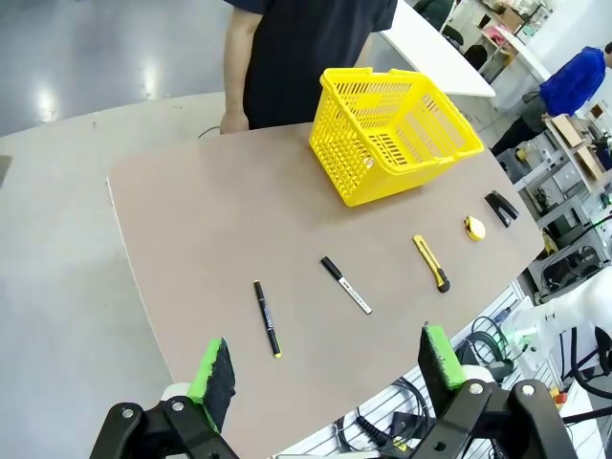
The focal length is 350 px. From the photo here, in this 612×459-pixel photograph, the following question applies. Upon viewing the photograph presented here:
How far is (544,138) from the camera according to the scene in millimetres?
2033

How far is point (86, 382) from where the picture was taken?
1052 mm

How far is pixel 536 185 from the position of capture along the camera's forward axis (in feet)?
9.432

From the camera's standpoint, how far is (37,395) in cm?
93.9

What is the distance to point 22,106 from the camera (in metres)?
1.434

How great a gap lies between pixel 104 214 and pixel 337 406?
1323mm

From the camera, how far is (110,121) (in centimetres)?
158.6

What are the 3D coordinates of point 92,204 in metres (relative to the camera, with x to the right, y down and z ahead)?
(-0.966, -0.133, 1.365)

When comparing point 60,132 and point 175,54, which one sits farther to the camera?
point 175,54

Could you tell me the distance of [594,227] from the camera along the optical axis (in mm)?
1739

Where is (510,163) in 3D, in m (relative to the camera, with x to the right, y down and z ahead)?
(1.532, -0.525, 2.234)

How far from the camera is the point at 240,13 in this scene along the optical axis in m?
0.695

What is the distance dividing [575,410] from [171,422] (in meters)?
1.470

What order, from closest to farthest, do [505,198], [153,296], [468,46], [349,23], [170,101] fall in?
[153,296], [349,23], [505,198], [170,101], [468,46]

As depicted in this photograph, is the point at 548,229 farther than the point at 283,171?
Yes

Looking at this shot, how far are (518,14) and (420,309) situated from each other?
4.205 metres

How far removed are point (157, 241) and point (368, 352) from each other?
42.2cm

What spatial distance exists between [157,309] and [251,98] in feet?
2.045

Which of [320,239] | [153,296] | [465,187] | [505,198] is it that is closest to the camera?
[153,296]

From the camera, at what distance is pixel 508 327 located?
0.943m

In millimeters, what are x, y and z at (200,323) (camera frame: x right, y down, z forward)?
(-165, 143, 519)

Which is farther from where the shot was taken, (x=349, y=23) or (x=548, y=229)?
(x=548, y=229)

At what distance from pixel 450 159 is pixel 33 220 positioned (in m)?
1.623
